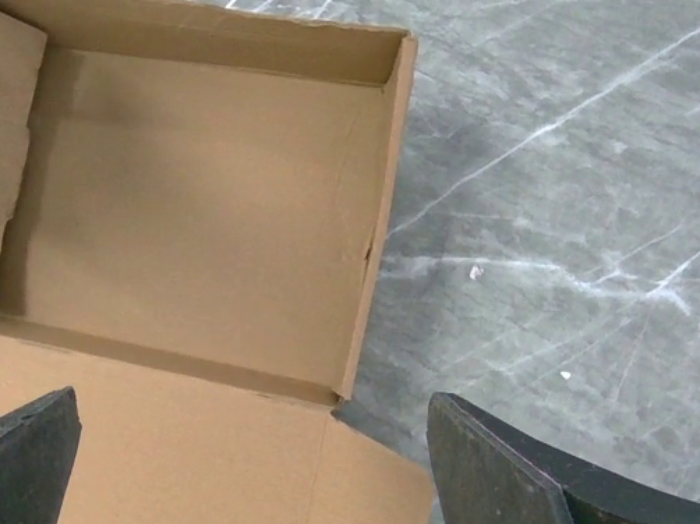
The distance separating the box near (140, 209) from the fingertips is 26.9 centimeters.
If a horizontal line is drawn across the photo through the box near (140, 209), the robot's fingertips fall below it.
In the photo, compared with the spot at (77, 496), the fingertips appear higher.
